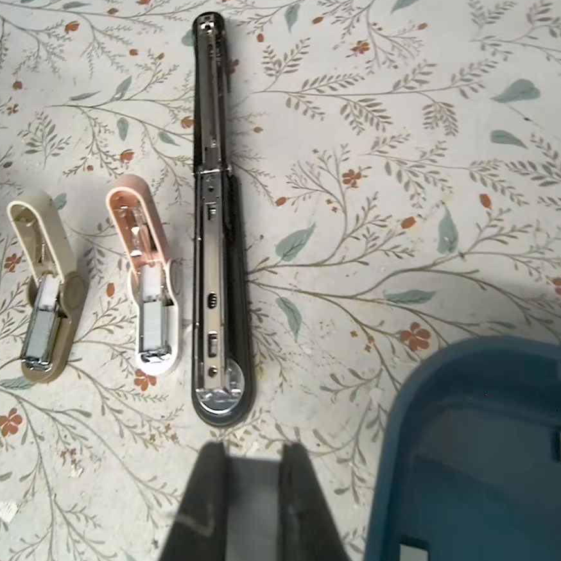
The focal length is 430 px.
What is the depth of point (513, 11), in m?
0.34
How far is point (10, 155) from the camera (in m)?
0.36
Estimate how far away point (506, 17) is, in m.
0.34
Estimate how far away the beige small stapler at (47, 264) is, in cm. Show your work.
Physical size ≈ 10.7 cm
Opposite edges: (42, 192), (57, 375)
Apparent size = √((57 - 42)² + (375 - 192)²) = 184 px
Depth = focal length × physical size / apparent size = 430 × 10.7 / 184 = 25.0 cm
